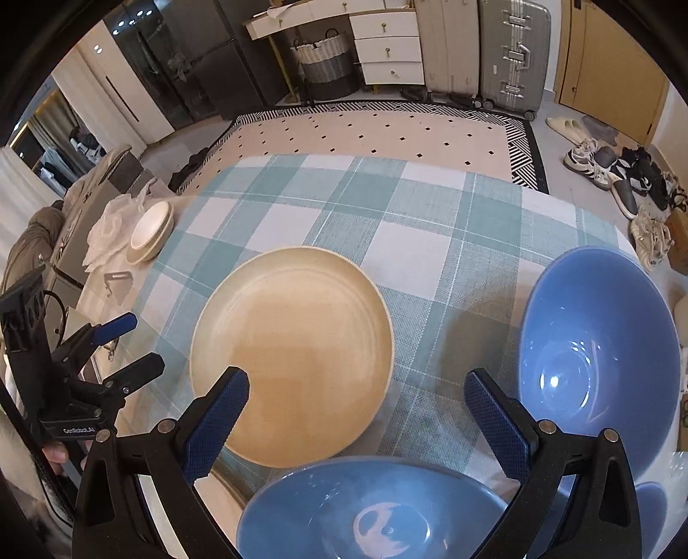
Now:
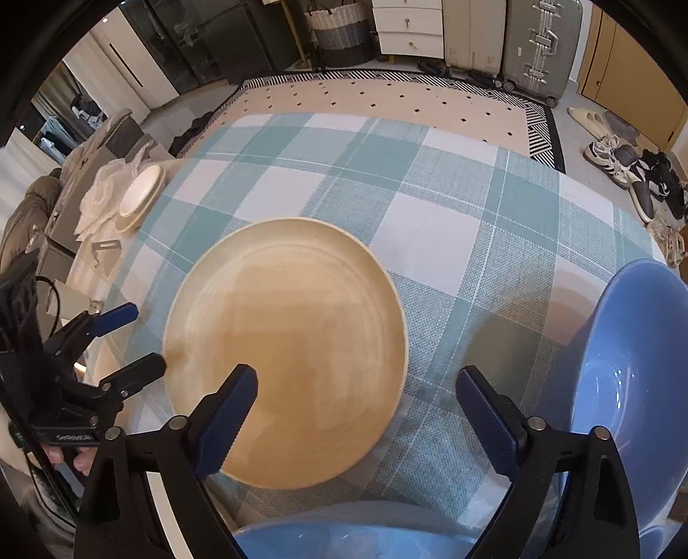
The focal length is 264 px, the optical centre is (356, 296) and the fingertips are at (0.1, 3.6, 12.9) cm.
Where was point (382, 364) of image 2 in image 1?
[375, 357]
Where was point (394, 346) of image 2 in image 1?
[384, 345]
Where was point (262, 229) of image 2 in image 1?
[271, 257]
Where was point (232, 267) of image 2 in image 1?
[246, 291]
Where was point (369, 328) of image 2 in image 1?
[362, 330]
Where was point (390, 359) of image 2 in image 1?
[381, 352]
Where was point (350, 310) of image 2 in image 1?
[347, 318]
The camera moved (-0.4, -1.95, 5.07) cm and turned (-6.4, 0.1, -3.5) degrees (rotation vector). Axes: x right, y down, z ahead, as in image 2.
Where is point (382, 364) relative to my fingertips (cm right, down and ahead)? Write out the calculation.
In image 1: (375, 357)
Lens distortion: small
Without the rotation = (375, 357) rotated by (6.4, -0.1, 3.5) degrees = (371, 328)
Shift in y = 328 − 364 = -36 px
Pixels from centre = 328 − 296 = 32 px
Depth = (focal length × move down − pixels from centre × move ahead) / shift = (264 × (-1.95) − 32 × 5.07) / (-36) = (-514.8 − 162.24) / (-36) = -677.04 / (-36) = 18.8 cm
Right of the camera = (x − centre x) × depth / focal length = (382 − 356) × 18.8 / 264 = 1.9 cm
Down from the camera = (y − centre y) × depth / focal length = (364 − 296) × 18.8 / 264 = 4.8 cm
From the fingertips = (right, down, depth) − fingertips = (1.9, 4.8, 18.8) − (0.1, 3.6, 12.9) = (1.8, 1.2, 5.9) cm
Between the fingers? no
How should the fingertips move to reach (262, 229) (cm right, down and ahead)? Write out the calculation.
In image 1: (271, 257)
Lens distortion: too large to triangulate
Estimated depth ≈ 22.5 cm
Right of the camera ≈ -8.6 cm
Down from the camera ≈ -6.2 cm
From the fingertips = (right, down, depth) − fingertips = (-8.6, -6.2, 22.5) − (0.1, 3.6, 12.9) = (-8.7, -9.8, 9.6) cm
Between the fingers? no
